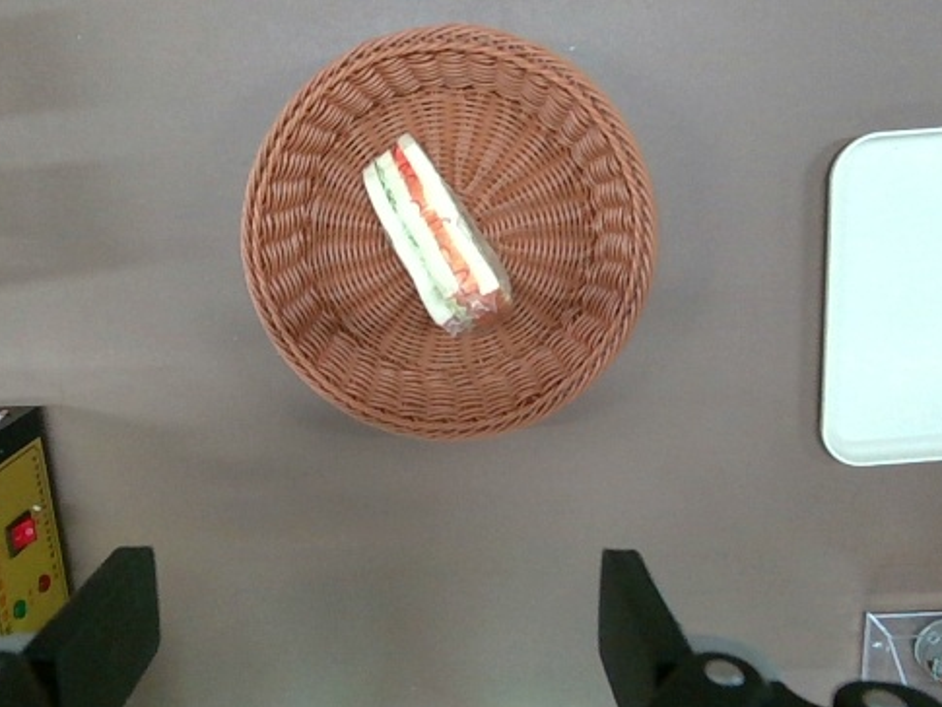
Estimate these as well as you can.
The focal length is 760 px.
### To point the jaws dead-on at the sandwich seen at (436, 232), how much should they move horizontally and vertically in the gripper's frame? I need it in cm. Answer in JSON. Count right and down as positive.
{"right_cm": 1.1, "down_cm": -5.3}

### By how much should the gripper move forward to bring its tips level with the sandwich seen at (436, 232)? I need it in cm. Answer in JSON.
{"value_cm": 34.0}

### Is the basket seen at (579, 193) left or right of the gripper, and by how much? I need it in cm. Answer in JSON. Count right as positive.
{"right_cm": 11.9}

### Operator here: in the gripper camera, should I jog up or down to aim at the basket seen at (579, 193)? Answer in JSON.
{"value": "up"}

### the depth at the basket seen at (579, 193)? I need it in cm. Answer in JSON.
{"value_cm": 56.4}

